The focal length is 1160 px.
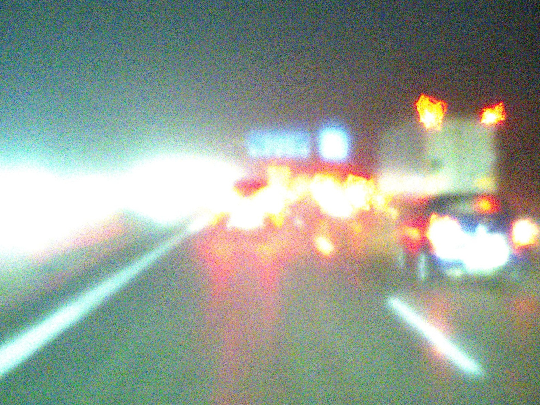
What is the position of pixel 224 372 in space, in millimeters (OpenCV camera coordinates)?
(-370, 1381, 9505)

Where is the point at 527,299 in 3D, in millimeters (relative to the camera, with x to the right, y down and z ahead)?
(3466, 1299, 15650)

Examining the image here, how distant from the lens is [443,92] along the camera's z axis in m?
40.9

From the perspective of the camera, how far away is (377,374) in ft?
31.6

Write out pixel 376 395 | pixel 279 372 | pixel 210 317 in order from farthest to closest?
pixel 210 317, pixel 279 372, pixel 376 395

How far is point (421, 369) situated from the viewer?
32.1ft

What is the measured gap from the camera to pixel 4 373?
9.49 m

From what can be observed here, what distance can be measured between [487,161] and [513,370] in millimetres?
31840

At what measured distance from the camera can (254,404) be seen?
808cm

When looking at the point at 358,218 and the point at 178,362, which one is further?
the point at 358,218

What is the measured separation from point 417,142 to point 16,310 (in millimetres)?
28363

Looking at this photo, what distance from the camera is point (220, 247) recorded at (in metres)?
29.5

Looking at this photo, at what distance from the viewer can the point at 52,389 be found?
28.5 ft

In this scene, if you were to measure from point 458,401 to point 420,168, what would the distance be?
3289 cm

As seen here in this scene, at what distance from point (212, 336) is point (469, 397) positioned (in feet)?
12.2

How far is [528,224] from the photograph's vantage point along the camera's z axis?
15.9 m

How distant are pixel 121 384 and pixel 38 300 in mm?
6564

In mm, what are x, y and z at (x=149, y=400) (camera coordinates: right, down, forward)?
(-866, 1415, 8378)

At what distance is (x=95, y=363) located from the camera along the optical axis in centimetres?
1014

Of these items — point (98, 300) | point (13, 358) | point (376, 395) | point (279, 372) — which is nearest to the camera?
point (376, 395)

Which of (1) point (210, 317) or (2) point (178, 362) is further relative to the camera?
(1) point (210, 317)

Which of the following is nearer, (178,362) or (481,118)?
(178,362)

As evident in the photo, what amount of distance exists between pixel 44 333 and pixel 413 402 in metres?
4.94
